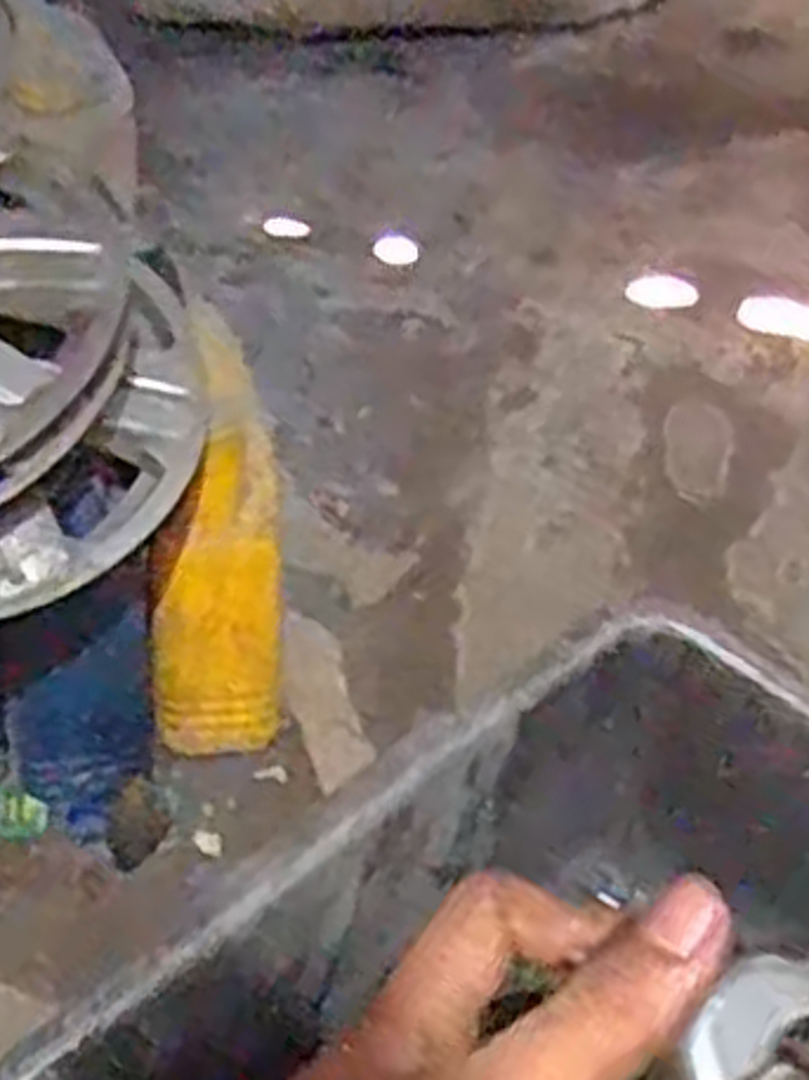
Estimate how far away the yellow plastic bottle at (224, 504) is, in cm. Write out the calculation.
Endpoints: (206, 301), (204, 755)
Physical size ≈ 30.6 cm
Size in the image = √((206 − 204)² + (755 − 301)²) = 454 px
Focal length ≈ 1450 px
Distance from the camera = focal length × physical size ÷ size in the image = 1450 × 30.6 ÷ 454 = 97.7 cm
